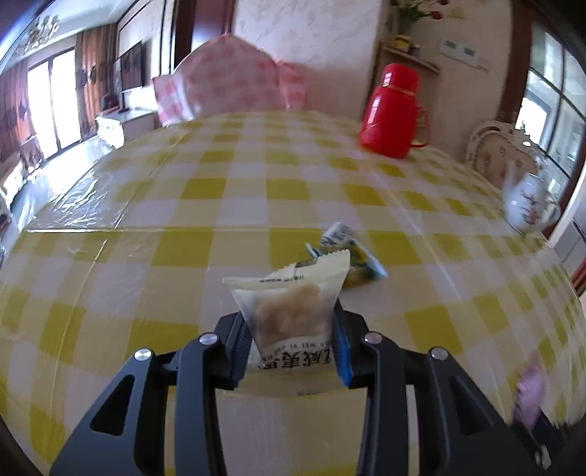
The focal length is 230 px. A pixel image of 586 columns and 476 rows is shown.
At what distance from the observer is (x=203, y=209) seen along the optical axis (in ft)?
0.828

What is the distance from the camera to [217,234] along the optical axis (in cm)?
22.4

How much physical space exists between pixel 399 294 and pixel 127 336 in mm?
241

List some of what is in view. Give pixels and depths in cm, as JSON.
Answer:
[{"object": "translucent white snack packet", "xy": [293, 315], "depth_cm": 10.0}]

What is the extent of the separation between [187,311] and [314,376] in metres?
0.107

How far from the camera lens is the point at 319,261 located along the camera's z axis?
11.3 centimetres

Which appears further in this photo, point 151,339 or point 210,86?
point 210,86

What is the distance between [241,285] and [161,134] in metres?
0.559

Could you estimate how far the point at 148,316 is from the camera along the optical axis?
14.7cm

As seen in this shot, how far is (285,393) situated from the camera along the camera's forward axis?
124 millimetres

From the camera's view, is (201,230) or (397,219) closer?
(201,230)

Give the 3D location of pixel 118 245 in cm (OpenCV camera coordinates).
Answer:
(-18.8, 0.5, 19.2)

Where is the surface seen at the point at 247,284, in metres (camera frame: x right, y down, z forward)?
(-0.020, 0.020, 0.101)

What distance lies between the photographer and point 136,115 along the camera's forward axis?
79.59 inches

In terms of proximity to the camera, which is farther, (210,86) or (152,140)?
(210,86)

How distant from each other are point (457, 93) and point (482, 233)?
113.3 centimetres

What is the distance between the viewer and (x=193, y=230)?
0.737 feet

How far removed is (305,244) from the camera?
0.230 meters
